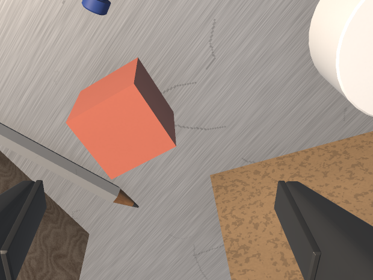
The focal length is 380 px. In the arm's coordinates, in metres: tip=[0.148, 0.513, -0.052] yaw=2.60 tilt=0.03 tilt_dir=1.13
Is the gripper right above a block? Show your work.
Block: at (52, 235)
Going straight down, the gripper lands at: (159, 126)
Gap right in the picture ≈ -0.046 m
Gap up in the picture ≈ -0.044 m
Picture right, in the arm's axes = (cos(yaw), sin(yaw)) = (cos(2.60), sin(2.60)) = (-0.857, 0.516)
Picture up, in the arm's axes = (-sin(yaw), cos(yaw)) = (-0.516, -0.857)
Move = gap right × picture right + gap up × picture up = -0.046 × (-0.857, 0.516) + (-0.044) × (-0.516, -0.857) = (0.062, 0.014) m
New position = tip + move = (0.148, 0.513) + (0.062, 0.014) = (0.210, 0.527) m
Length of the move = √(0.062² + 0.014²) = 0.064 m
Lined up (within 0.02 m)? 0.064 ≥ 0.02, so no
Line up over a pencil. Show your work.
Pencil: at (31, 150)
Going straight down, the gripper lands at: (159, 126)
Gap right in the picture ≈ -0.052 m
Gap up in the picture ≈ -0.007 m
Picture right, in the arm's axes = (cos(yaw), sin(yaw)) = (cos(2.60), sin(2.60)) = (-0.857, 0.516)
Picture up, in the arm's axes = (-sin(yaw), cos(yaw)) = (-0.516, -0.857)
Move = gap right × picture right + gap up × picture up = -0.052 × (-0.857, 0.516) + (-0.007) × (-0.516, -0.857) = (0.048, -0.021) m
New position = tip + move = (0.148, 0.513) + (0.048, -0.021) = (0.196, 0.492) m
Length of the move = √(0.048² + (-0.021)²) = 0.052 m
Already lined up (within 0.02 m)? 0.052 ≥ 0.02, so no
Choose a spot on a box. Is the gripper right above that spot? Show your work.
Box: at (255, 198)
Going straight down, the gripper lands at: (159, 126)
Gap right in the picture ≈ 0.037 m
Gap up in the picture ≈ -0.019 m
Picture right, in the arm's axes = (cos(yaw), sin(yaw)) = (cos(2.60), sin(2.60)) = (-0.857, 0.516)
Picture up, in the arm's axes = (-sin(yaw), cos(yaw)) = (-0.516, -0.857)
Move = gap right × picture right + gap up × picture up = 0.037 × (-0.857, 0.516) + (-0.019) × (-0.516, -0.857) = (-0.022, 0.035) m
New position = tip + move = (0.148, 0.513) + (-0.022, 0.035) = (0.126, 0.548) m
Length of the move = √((-0.022)² + 0.035²) = 0.041 m
Lined up (within 0.02 m)? 0.041 ≥ 0.02, so no
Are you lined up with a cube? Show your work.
Cube: at (123, 120)
Going straight down, the gripper lands at: (159, 126)
Gap right in the picture ≈ -0.012 m
Gap up in the picture ≈ 0.017 m
Picture right, in the arm's axes = (cos(yaw), sin(yaw)) = (cos(2.60), sin(2.60)) = (-0.857, 0.516)
Picture up, in the arm's axes = (-sin(yaw), cos(yaw)) = (-0.516, -0.857)
Move = gap right × picture right + gap up × picture up = -0.012 × (-0.857, 0.516) + 0.017 × (-0.516, -0.857) = (0.002, -0.021) m
New position = tip + move = (0.148, 0.513) + (0.002, -0.021) = (0.150, 0.492) m
Length of the move = √(0.002² + (-0.021)²) = 0.021 m
Lined up (within 0.02 m)? 0.021 ≥ 0.02, so no
